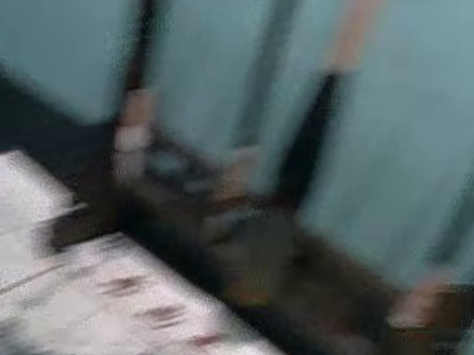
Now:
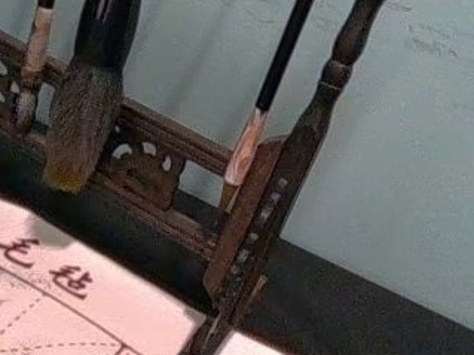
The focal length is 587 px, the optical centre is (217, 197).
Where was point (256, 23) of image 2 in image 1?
[446, 138]
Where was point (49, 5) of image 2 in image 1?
[249, 145]
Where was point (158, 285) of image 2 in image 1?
out of view
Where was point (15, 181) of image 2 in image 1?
[209, 273]
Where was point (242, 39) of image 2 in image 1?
[431, 153]
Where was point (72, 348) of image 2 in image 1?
out of view
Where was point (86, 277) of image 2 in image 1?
out of view
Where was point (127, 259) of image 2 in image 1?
out of view
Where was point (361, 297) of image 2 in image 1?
out of view
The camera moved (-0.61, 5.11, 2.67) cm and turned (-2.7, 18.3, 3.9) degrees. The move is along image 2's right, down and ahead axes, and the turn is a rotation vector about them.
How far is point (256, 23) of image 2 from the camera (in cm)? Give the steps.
Same point in image 1: (446, 138)
Lens distortion: small
With the camera's turn undone = (446, 138) rotated by (2.7, -18.3, -3.9) degrees = (244, 106)
Parallax in y = 106 - 23 = 83 px
Pixels from centre = 106 - 197 = -91 px
Depth = (focal length · move down - pixels from centre · move ahead) / parallax = (587 · 5.11 - (-91) · 2.67) / 83 = (2999.57 - (-242.97)) / 83 = 3242.54 / 83 = 39.1 cm
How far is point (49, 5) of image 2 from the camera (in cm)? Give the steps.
Same point in image 1: (249, 145)
Lens distortion: small
With the camera's turn undone = (249, 145) rotated by (2.7, -18.3, -3.9) degrees = (53, 119)
Parallax in y = 119 - 5 = 114 px
Pixels from centre = 119 - 197 = -78 px
Depth = (focal length · move down - pixels from centre · move ahead) / parallax = (587 · 5.11 - (-78) · 2.67) / 114 = (2999.57 - (-208.26)) / 114 = 3207.83 / 114 = 28.1 cm
